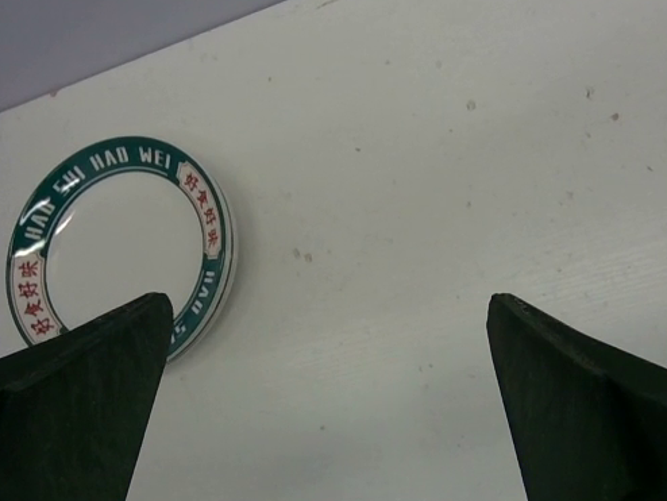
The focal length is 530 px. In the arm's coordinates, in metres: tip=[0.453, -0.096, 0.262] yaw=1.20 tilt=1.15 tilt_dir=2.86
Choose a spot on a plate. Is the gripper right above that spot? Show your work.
Plate: pixel (130, 219)
Where the gripper would land: (416, 354)
Offset right in the picture ≈ -0.241 m
Offset up in the picture ≈ 0.117 m
Picture right, in the arm's axes = (cos(yaw), sin(yaw)) = (cos(1.20), sin(1.20)) = (0.362, 0.932)
Picture up, in the arm's axes = (-sin(yaw), cos(yaw)) = (-0.932, 0.362)
Move = offset right * picture right + offset up * picture up = -0.241 * (0.362, 0.932) + 0.117 * (-0.932, 0.362) = (-0.196, -0.182) m
New position = tip + move = (0.453, -0.096) + (-0.196, -0.182) = (0.257, -0.278) m
Length of the move = sqrt((-0.196)^2 + (-0.182)^2) = 0.267 m
Lined up (within 0.02 m)? 0.267 >= 0.02, so no
